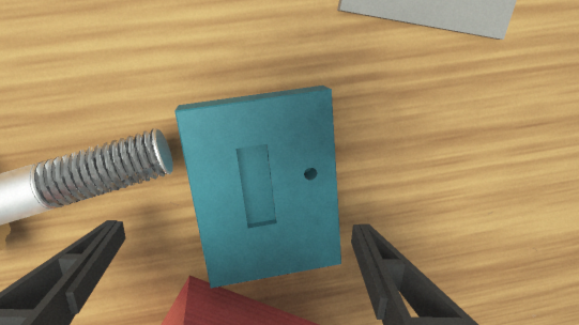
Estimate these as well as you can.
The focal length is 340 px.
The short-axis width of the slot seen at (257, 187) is 1.1 centimeters.
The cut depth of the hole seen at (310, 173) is 0.8 centimeters.
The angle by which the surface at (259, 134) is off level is 0 deg.
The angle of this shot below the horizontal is 67 deg.
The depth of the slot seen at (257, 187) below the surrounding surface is 0.3 centimeters.
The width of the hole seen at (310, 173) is 0.5 centimeters.
